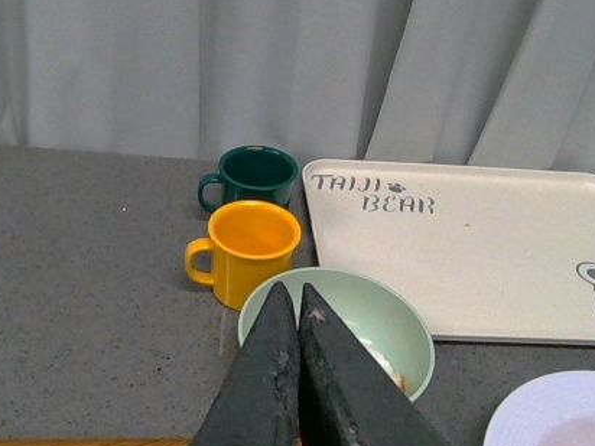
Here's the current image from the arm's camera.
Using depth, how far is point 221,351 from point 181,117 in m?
0.310
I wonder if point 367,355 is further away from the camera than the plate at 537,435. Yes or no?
no
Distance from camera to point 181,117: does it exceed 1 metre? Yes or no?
no
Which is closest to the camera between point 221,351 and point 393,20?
point 221,351
